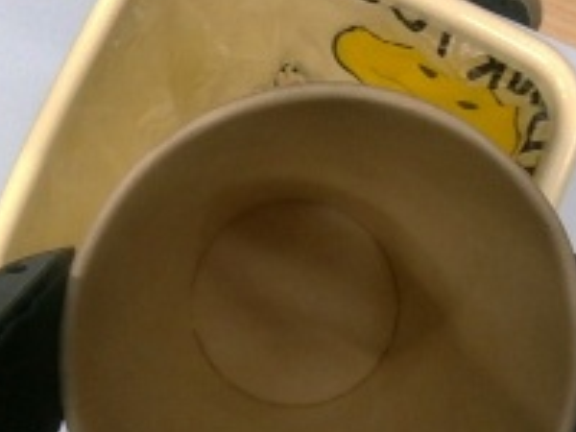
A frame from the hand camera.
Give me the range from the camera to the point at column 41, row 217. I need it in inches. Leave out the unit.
8.2
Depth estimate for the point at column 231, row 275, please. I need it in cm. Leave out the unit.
16.2
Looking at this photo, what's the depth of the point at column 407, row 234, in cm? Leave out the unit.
13.3
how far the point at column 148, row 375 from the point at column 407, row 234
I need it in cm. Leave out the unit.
6.1
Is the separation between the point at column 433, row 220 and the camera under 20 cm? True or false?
true
